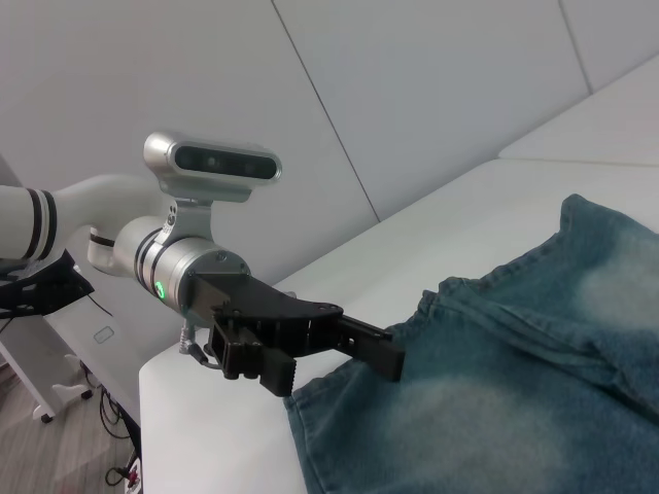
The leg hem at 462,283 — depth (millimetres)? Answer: 572 millimetres
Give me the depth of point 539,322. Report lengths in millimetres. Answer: 434 millimetres
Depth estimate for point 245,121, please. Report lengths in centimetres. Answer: 85.7 centimetres
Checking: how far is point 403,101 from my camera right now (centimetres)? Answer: 91.3 centimetres
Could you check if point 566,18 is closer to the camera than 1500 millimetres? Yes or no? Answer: yes
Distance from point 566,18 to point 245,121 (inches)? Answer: 20.1 inches
